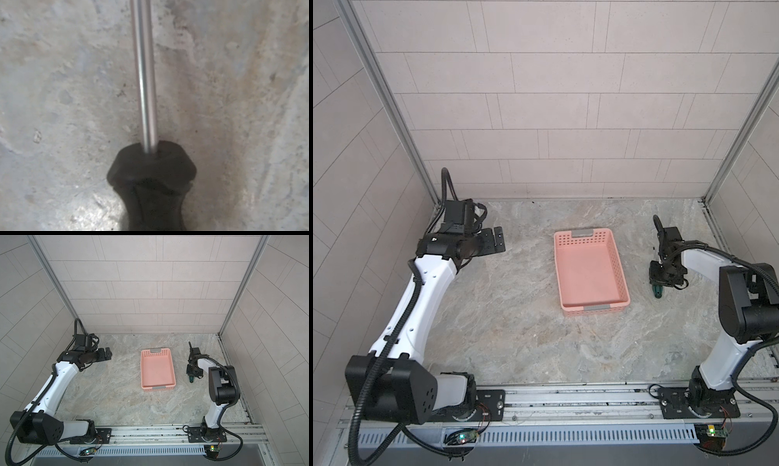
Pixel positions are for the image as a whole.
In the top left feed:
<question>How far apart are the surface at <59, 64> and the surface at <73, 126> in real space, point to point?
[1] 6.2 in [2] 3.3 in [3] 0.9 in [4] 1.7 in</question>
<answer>[3] 0.9 in</answer>
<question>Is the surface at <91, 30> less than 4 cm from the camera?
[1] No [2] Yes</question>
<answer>[1] No</answer>
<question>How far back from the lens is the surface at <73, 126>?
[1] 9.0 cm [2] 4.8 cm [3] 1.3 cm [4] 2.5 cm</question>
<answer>[1] 9.0 cm</answer>
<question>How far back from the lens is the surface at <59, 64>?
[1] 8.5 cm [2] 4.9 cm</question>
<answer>[1] 8.5 cm</answer>
